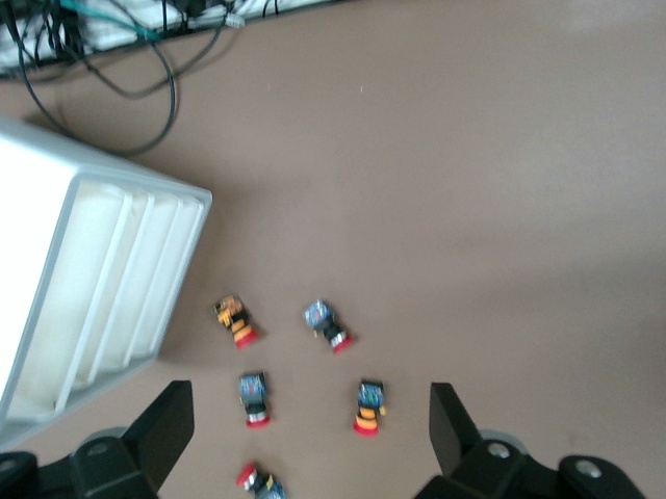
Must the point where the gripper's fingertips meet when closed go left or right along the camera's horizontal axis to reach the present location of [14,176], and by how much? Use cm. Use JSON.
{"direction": "left", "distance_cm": 26.8}

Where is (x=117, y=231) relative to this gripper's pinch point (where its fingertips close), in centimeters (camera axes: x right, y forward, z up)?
(-22.2, 26.0, 8.6)

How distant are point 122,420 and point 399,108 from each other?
0.67 meters

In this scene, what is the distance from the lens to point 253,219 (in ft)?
2.03

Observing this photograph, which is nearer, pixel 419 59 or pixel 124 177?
pixel 124 177

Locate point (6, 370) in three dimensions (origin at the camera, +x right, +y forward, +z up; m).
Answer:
(-0.298, 0.361, -0.105)

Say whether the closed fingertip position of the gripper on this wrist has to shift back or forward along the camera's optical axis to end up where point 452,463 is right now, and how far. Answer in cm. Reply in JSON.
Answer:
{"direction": "back", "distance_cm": 4.5}

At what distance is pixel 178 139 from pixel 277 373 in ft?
1.29

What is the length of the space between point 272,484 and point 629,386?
556 millimetres

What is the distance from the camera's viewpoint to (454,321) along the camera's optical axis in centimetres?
59.9

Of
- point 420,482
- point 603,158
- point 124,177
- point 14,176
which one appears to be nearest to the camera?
point 14,176

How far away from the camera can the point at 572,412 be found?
23.23 inches

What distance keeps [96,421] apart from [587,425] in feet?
2.54

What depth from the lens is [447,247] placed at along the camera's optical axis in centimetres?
59.2

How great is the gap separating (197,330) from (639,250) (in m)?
0.67

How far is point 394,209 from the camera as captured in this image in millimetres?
596

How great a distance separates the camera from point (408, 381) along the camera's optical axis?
0.61 meters

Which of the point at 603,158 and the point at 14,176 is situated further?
the point at 603,158

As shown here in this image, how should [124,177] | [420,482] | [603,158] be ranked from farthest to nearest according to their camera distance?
[420,482], [603,158], [124,177]

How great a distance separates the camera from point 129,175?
0.42 m

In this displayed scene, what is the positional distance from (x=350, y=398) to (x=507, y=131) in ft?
1.51

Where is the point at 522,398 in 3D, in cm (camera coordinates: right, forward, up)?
(27.8, 59.6, -21.5)

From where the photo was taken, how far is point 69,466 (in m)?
0.10

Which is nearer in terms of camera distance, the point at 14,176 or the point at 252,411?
the point at 14,176

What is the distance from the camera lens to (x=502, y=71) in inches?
22.42

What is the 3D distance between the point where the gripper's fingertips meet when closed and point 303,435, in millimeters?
520

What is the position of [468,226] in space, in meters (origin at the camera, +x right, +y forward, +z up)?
(0.193, 0.588, 0.041)
